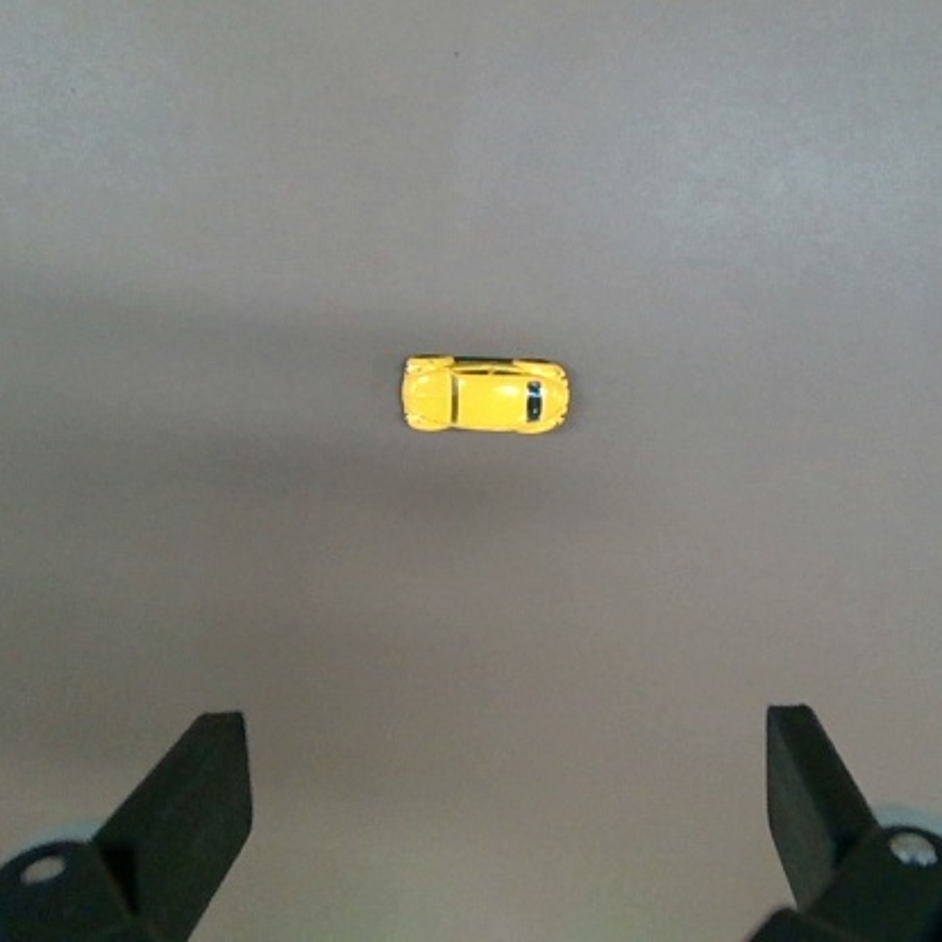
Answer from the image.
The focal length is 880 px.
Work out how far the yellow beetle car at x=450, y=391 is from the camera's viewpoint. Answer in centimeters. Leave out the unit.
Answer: 53
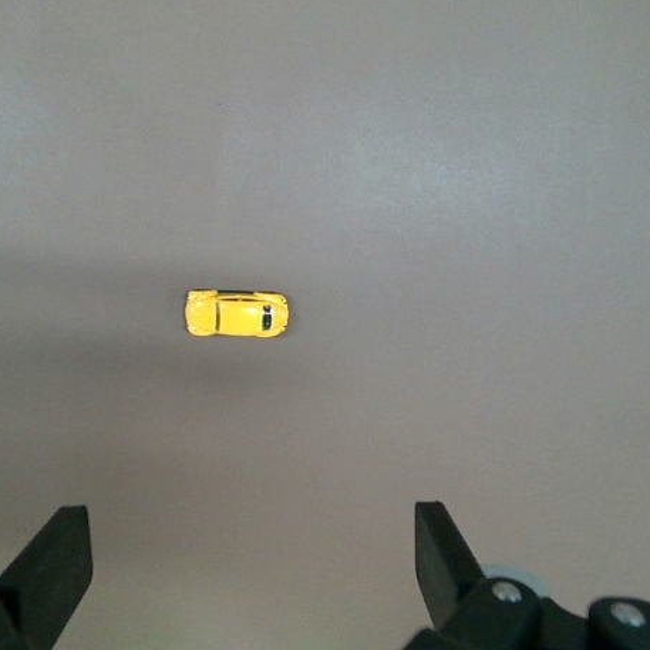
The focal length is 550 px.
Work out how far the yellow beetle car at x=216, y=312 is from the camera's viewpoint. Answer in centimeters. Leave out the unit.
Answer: 54
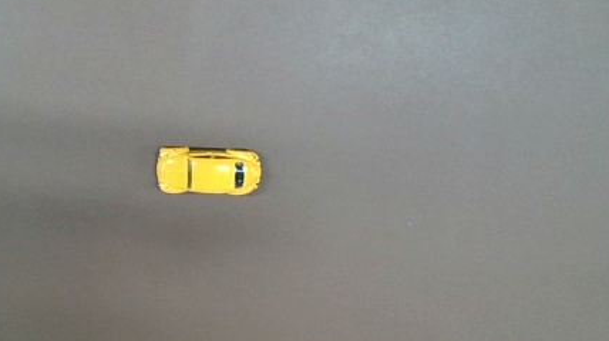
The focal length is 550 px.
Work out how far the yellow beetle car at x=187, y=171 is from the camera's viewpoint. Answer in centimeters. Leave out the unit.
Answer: 53
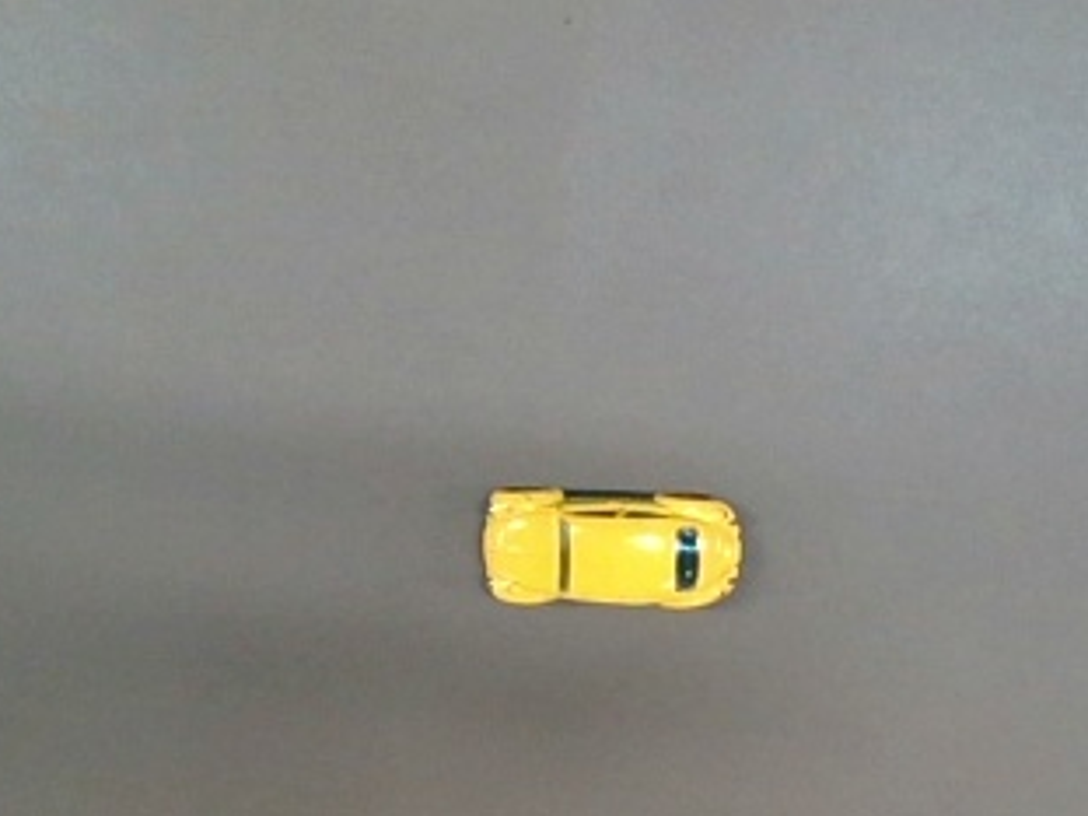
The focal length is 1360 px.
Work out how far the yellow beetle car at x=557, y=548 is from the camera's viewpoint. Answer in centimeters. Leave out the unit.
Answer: 53
